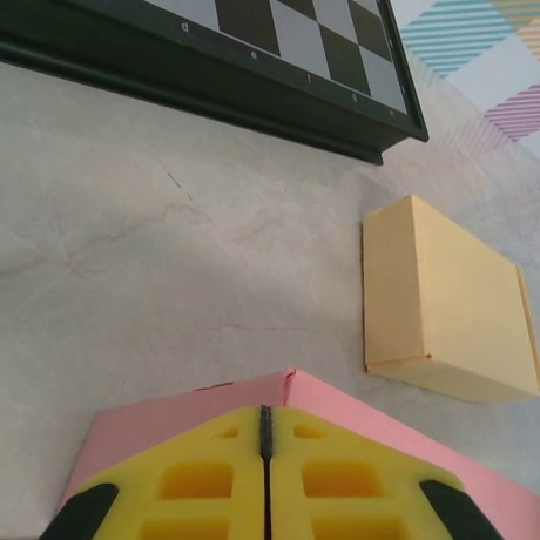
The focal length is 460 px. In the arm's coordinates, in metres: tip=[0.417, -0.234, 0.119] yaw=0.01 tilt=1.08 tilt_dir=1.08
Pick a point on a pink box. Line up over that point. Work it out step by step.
Pink box: pixel (123, 431)
Where the gripper would land: (91, 448)
Error right in the picture ≈ 0.003 m
Error up in the picture ≈ 0.005 m
Picture right, in the arm's axes = (cos(yaw), sin(yaw)) = (cos(0.01), sin(0.01)) = (1.000, 0.010)
Picture up, in the arm's axes = (-sin(yaw), cos(yaw)) = (-0.010, 1.000)
Move = error right × picture right + error up × picture up = 0.003 × (1.000, 0.010) + 0.005 × (-0.010, 1.000) = (0.003, 0.005) m
New position = tip + move = (0.417, -0.234) + (0.003, 0.005) = (0.420, -0.229) m
Length of the move = √(0.003² + 0.005²) = 0.006 m
Already lined up (within 0.02 m)? 0.006 < 0.02, so yes
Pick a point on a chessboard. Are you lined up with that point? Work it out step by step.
Chessboard: pixel (317, 24)
Where the gripper would land: (91, 448)
Error right in the picture ≈ 0.085 m
Error up in the picture ≈ 0.236 m
Picture right, in the arm's axes = (cos(yaw), sin(yaw)) = (cos(0.01), sin(0.01)) = (1.000, 0.010)
Picture up, in the arm's axes = (-sin(yaw), cos(yaw)) = (-0.010, 1.000)
Move = error right × picture right + error up × picture up = 0.085 × (1.000, 0.010) + 0.236 × (-0.010, 1.000) = (0.083, 0.237) m
New position = tip + move = (0.417, -0.234) + (0.083, 0.237) = (0.500, 0.003) m
Length of the move = √(0.083² + 0.237²) = 0.251 m
Lined up (within 0.02 m)? 0.251 ≥ 0.02, so no
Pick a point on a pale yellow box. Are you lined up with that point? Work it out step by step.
Pale yellow box: pixel (450, 331)
Where the gripper would land: (91, 448)
Error right in the picture ≈ 0.187 m
Error up in the picture ≈ 0.066 m
Picture right, in the arm's axes = (cos(yaw), sin(yaw)) = (cos(0.01), sin(0.01)) = (1.000, 0.010)
Picture up, in the arm's axes = (-sin(yaw), cos(yaw)) = (-0.010, 1.000)
Move = error right × picture right + error up × picture up = 0.187 × (1.000, 0.010) + 0.066 × (-0.010, 1.000) = (0.186, 0.068) m
New position = tip + move = (0.417, -0.234) + (0.186, 0.068) = (0.603, -0.166) m
Length of the move = √(0.186² + 0.068²) = 0.198 m
Lined up (within 0.02 m)? 0.198 ≥ 0.02, so no
